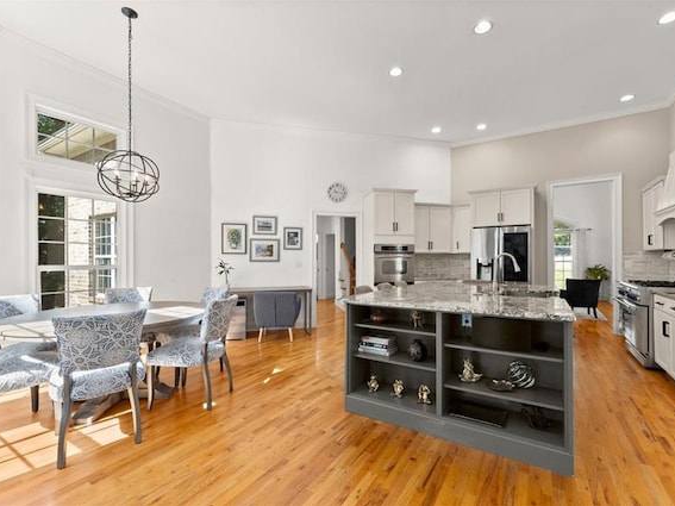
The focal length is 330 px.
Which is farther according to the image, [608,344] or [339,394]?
[608,344]

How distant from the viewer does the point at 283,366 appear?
3.82 meters

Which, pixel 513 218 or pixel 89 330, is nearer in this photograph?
pixel 89 330

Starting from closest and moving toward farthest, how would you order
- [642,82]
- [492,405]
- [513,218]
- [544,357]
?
1. [544,357]
2. [492,405]
3. [642,82]
4. [513,218]

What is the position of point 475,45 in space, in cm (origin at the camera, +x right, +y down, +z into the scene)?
(147, -219, 342)

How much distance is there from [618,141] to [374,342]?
17.4 feet

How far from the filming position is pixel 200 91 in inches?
179

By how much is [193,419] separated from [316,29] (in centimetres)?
365

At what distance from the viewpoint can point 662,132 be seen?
4.64 metres

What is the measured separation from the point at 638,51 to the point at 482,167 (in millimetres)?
2825

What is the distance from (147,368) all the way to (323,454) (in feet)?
5.55

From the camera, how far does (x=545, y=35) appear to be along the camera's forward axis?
10.6ft

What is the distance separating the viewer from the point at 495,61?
3714mm

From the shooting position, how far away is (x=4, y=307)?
3.02 metres

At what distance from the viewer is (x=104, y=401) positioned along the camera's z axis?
2845 millimetres

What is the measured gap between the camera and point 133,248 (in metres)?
4.48

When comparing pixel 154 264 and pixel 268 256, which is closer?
pixel 154 264

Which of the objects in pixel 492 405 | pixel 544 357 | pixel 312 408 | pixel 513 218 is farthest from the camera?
pixel 513 218

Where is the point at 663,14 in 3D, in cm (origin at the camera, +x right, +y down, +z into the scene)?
(301, -219, 291)

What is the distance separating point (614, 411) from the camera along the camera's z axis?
8.42ft

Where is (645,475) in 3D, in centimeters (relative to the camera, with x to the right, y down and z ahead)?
(178, 128, 182)

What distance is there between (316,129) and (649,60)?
453 centimetres

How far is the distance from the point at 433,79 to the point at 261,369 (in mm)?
4113
